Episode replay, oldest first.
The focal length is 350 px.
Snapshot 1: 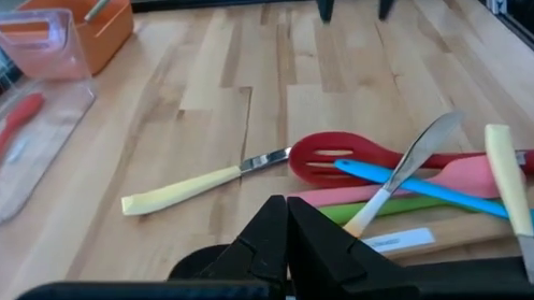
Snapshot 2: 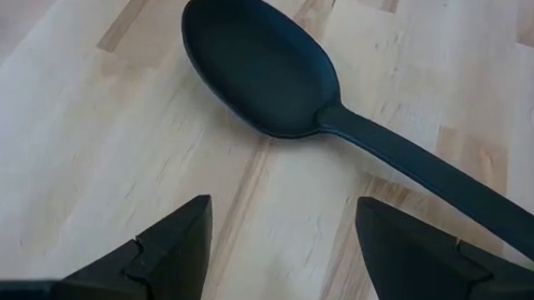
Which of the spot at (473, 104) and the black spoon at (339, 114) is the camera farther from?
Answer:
The spot at (473, 104).
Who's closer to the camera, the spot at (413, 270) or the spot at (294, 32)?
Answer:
The spot at (413, 270).
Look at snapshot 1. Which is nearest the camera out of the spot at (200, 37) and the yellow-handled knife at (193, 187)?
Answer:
The yellow-handled knife at (193, 187).
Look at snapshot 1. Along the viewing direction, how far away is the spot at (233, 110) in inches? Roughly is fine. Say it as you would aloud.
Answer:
Seventeen inches.
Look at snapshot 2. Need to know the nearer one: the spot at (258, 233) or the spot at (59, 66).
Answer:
The spot at (258, 233).
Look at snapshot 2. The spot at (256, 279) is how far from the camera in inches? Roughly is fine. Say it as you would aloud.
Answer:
Seven inches.
